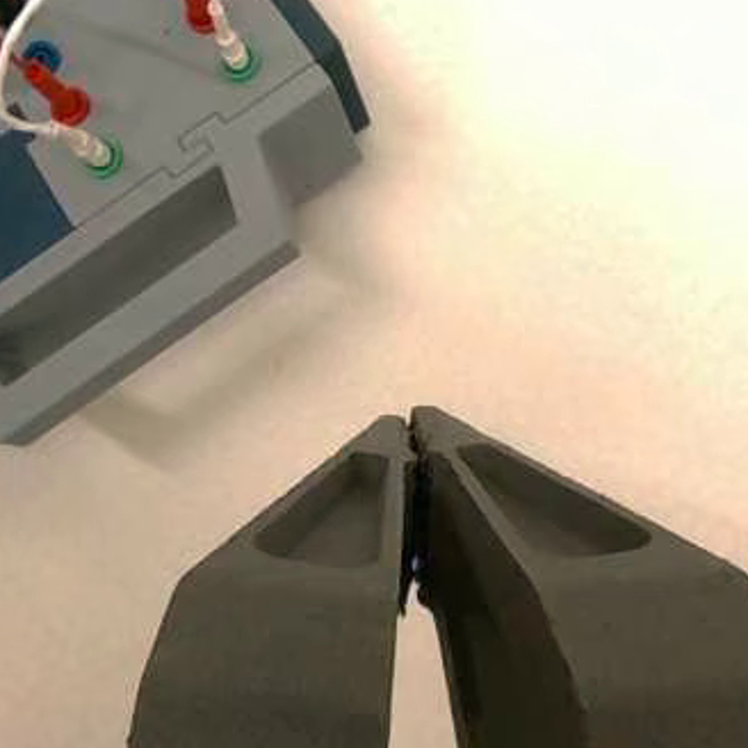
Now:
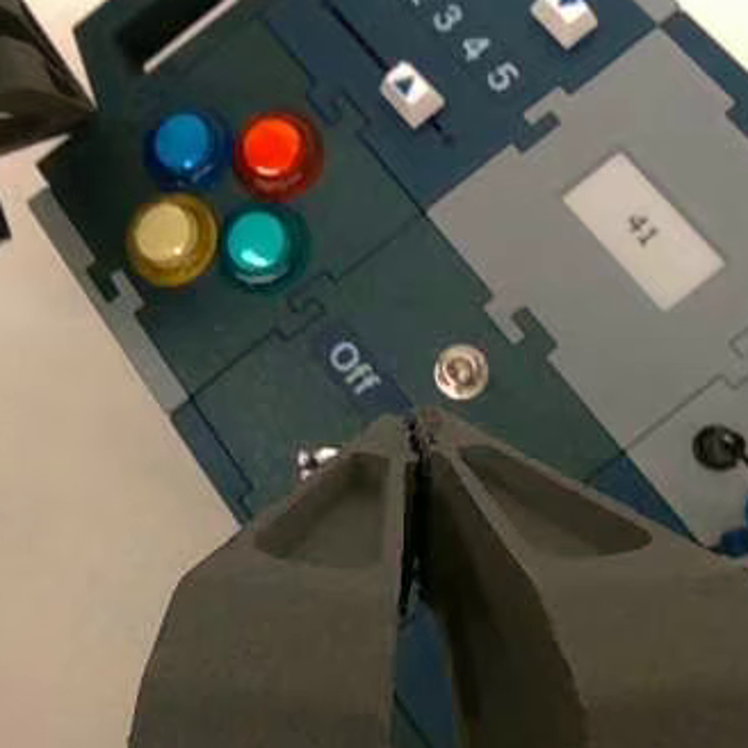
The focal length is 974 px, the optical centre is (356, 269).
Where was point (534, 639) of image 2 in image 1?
on the gripper
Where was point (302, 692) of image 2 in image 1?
on the gripper
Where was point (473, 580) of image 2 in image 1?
on the gripper
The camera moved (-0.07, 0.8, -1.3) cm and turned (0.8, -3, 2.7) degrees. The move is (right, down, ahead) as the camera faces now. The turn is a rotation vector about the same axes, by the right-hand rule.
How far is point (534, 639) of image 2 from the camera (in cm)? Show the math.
In image 1: it moves with the camera, so can't triangulate
Estimated depth ≈ 8.1 cm
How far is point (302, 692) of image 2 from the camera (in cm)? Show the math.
In image 1: it moves with the camera, so can't triangulate
Estimated depth ≈ 7.0 cm
